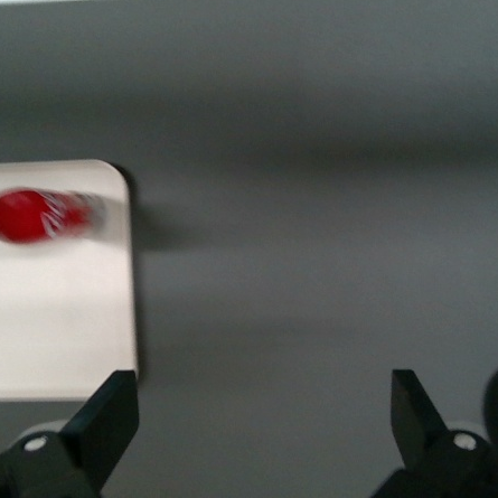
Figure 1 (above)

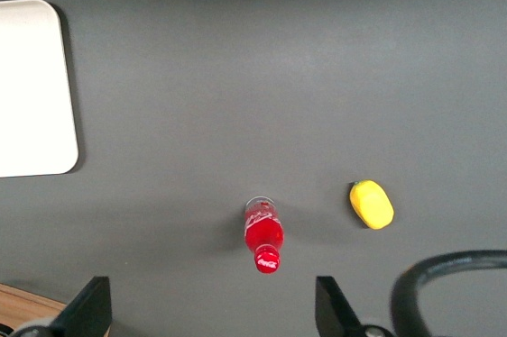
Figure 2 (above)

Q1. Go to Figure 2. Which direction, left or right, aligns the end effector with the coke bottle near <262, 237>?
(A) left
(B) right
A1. B

